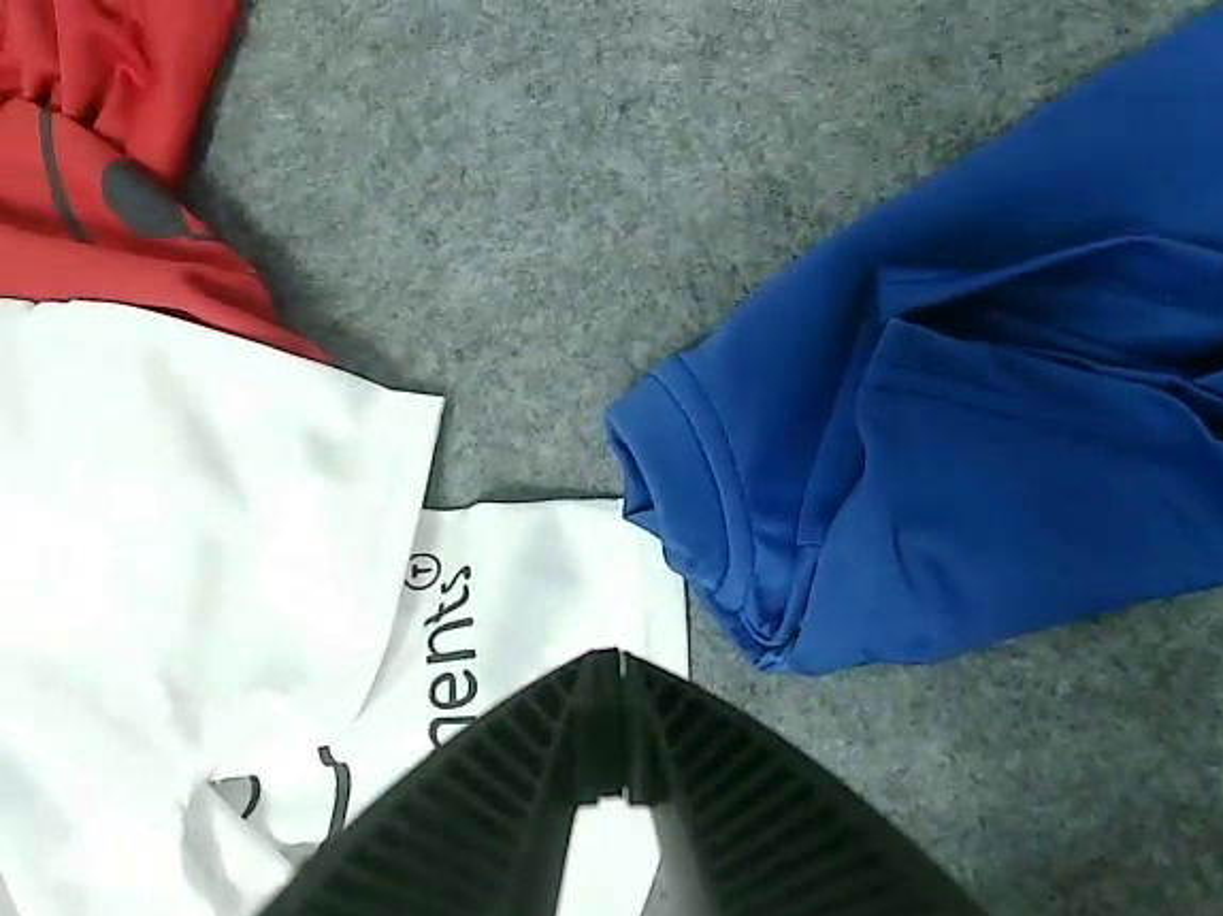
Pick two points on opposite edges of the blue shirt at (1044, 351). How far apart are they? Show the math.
Physical size ≈ 12.5 cm
Edges: (944, 173), (1179, 591)
Size in pixels = √((1179 - 944)² + (591 - 173)²) = 480 px
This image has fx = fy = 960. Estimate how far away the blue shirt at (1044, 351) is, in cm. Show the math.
Depth = focal length · physical size / size in pixels = 960 · 12.5 / 480 = 25.0 cm
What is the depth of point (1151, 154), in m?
0.252
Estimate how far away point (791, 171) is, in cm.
27.7
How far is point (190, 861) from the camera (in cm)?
24.4
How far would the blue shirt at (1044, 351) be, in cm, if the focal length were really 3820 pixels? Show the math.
Depth = focal length · physical size / size in pixels = 3820 · 12.5 / 480 = 99.5 cm
